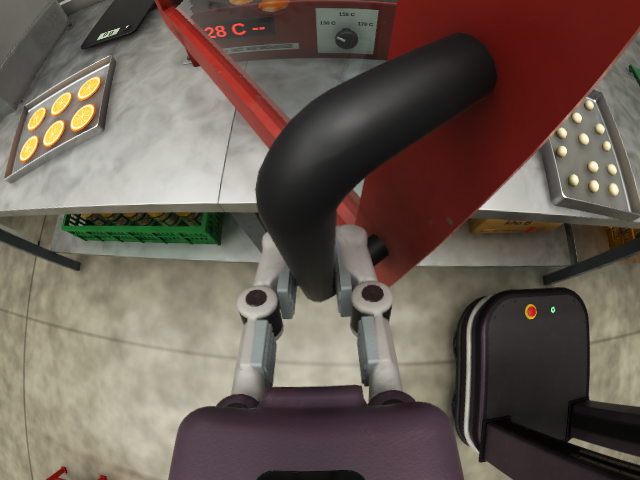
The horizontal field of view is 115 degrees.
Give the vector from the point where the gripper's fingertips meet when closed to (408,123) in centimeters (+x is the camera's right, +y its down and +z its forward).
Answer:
(1.4, -2.4, -7.9)

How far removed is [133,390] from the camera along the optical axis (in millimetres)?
1046

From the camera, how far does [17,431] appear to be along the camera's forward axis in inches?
36.99

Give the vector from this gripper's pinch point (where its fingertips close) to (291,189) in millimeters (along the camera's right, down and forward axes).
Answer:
(-2, -14, -77)

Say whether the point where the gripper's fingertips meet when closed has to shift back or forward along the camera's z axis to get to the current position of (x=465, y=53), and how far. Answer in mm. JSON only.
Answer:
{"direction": "back", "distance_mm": 78}

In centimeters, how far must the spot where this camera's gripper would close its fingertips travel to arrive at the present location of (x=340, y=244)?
1.2

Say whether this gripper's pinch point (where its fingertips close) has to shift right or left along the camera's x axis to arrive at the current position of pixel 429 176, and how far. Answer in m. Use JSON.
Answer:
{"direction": "right", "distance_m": 0.033}

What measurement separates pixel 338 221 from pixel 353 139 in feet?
0.56

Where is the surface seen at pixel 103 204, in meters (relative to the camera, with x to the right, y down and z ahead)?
(-0.307, -0.050, 0.378)

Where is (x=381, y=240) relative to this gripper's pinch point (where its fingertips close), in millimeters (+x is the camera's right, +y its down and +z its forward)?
(33, -7, 38)

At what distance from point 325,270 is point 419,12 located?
6.6 centimetres

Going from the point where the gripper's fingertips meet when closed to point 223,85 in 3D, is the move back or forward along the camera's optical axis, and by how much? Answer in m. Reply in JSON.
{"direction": "forward", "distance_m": 0.139}

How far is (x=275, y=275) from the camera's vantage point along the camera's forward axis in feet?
0.34

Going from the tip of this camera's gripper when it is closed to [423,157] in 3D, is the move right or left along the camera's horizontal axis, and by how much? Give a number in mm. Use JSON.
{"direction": "right", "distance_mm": 30}

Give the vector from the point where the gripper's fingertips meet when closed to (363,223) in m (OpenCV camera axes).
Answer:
(0.025, -0.016, 0.047)

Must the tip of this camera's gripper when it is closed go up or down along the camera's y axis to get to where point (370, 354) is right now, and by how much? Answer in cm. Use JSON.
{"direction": "down", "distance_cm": 2.2}

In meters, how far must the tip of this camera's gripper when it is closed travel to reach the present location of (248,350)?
0.05

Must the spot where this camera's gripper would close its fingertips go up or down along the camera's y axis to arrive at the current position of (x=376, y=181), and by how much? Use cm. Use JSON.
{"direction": "up", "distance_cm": 3.0}

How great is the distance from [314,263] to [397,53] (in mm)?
53

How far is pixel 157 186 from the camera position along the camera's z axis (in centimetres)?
38.2
